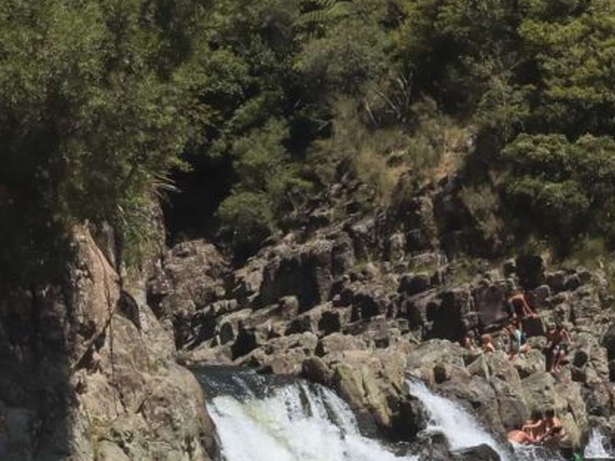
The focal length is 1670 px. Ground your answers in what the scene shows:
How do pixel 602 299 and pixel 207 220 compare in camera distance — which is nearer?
pixel 602 299

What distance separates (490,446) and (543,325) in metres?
14.5

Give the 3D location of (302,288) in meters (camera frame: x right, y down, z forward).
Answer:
(-0.22, 2.35, 67.24)

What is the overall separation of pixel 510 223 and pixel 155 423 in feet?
109

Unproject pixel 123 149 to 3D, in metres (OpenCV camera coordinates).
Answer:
(-3.39, -1.49, 30.53)

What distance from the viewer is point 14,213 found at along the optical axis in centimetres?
3126

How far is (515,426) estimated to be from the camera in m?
49.2

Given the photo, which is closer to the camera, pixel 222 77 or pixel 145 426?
pixel 145 426

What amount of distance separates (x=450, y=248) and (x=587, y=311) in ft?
25.0

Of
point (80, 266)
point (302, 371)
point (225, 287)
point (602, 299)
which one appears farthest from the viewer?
point (225, 287)

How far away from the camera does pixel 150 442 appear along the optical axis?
3371 cm

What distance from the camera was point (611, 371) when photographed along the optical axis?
55165 millimetres

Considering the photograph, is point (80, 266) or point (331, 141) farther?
point (331, 141)

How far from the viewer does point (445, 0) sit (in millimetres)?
72757

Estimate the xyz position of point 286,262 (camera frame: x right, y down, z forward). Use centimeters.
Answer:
(-88, 130, 6832)

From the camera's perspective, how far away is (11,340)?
104 ft

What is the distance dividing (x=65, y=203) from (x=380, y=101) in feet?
142

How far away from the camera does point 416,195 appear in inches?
2683

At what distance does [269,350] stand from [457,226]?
10.9m

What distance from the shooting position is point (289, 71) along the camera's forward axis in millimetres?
76887

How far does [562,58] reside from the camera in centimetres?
6659

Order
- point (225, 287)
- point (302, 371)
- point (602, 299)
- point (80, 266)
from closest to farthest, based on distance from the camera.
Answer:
point (80, 266) → point (302, 371) → point (602, 299) → point (225, 287)

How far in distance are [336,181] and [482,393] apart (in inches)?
961
